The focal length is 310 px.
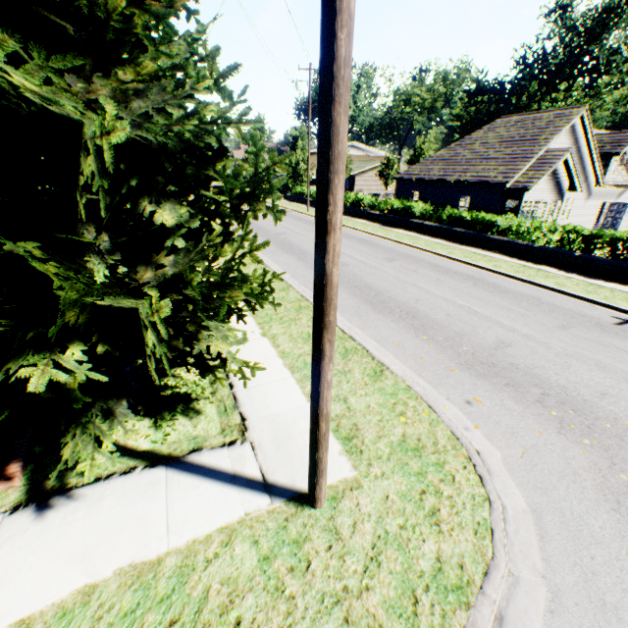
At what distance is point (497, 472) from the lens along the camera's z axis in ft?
14.4

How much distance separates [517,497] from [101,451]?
197 inches

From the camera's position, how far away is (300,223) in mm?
25016

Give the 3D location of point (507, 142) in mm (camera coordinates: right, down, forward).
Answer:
(13038, -11520, 21125)

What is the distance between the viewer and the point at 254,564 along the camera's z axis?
10.6ft

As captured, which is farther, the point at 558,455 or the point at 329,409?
the point at 558,455

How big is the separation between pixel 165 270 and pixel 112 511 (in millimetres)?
2897

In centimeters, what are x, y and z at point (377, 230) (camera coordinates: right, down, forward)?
(450, -597, 2234)

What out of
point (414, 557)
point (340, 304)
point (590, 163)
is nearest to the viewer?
point (414, 557)

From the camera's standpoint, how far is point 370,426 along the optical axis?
5027mm

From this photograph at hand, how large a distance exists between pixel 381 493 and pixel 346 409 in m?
1.55

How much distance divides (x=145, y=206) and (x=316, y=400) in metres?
2.91

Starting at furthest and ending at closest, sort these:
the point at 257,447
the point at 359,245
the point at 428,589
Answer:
the point at 359,245 > the point at 257,447 > the point at 428,589

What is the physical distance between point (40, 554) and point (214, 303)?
3142 millimetres

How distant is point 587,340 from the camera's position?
318 inches

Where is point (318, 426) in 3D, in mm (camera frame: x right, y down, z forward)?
(46, 1160, 3242)

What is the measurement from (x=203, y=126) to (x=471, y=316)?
28.7 ft

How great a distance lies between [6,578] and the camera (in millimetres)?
3068

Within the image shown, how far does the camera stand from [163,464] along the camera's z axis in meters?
4.28

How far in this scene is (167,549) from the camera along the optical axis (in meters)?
3.34

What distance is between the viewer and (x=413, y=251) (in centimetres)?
1694

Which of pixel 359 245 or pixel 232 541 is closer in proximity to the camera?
pixel 232 541

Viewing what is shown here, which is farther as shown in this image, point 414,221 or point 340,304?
point 414,221
